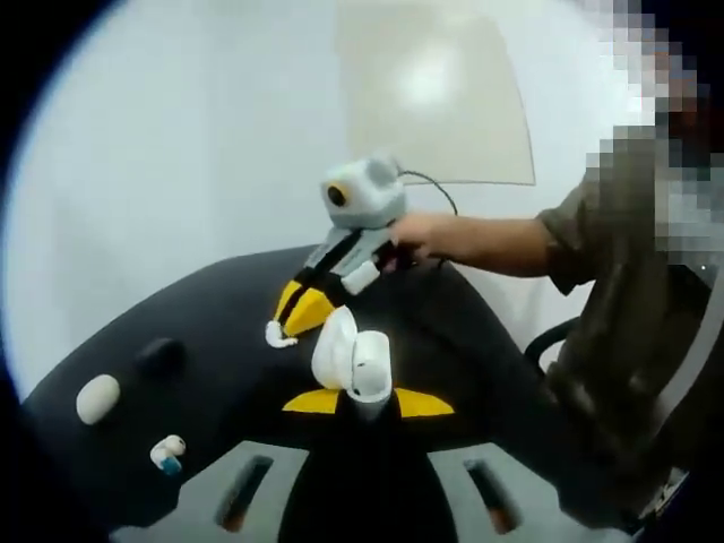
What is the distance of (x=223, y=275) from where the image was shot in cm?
49.2

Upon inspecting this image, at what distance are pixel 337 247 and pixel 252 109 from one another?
2.335 feet

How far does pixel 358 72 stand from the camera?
0.528m

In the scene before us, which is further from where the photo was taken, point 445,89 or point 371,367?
point 445,89

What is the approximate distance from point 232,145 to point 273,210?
0.958ft

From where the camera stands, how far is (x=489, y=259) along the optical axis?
26.4cm

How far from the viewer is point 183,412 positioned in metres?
0.109

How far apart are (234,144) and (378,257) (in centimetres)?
74.3

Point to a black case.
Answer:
(158,353)

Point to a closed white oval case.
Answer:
(98, 398)

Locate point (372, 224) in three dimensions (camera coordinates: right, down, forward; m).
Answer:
(0.003, -0.053, 0.228)

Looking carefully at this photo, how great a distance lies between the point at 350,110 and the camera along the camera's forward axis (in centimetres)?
57.5

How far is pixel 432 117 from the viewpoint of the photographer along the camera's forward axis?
1.857 ft

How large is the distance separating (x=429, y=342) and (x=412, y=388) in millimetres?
52

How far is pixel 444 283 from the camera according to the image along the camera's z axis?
0.295m

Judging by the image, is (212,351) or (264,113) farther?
(264,113)

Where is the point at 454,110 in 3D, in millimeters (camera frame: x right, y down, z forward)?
(252, -503, 551)

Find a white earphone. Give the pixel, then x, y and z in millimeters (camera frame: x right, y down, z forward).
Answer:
(275, 334), at (-84, 49, 199)

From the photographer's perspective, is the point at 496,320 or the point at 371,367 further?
the point at 496,320

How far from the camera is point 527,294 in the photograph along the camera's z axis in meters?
0.722

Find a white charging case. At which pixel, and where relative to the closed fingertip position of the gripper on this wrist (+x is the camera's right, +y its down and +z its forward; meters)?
(350, 359), offset (-0.006, -0.015, -0.022)
